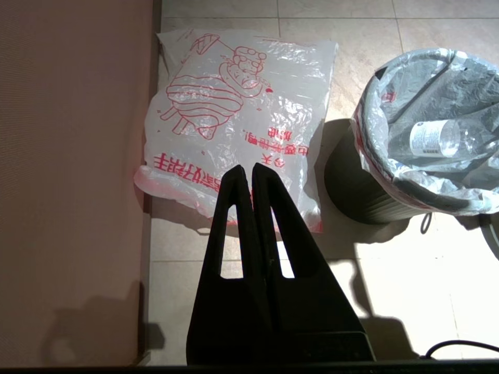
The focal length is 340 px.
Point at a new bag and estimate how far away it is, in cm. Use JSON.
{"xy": [230, 115], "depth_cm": 68.0}
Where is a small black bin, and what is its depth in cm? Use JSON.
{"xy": [353, 190], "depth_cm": 66.7}
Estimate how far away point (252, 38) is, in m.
0.80
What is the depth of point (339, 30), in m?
0.95
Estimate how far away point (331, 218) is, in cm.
75.6
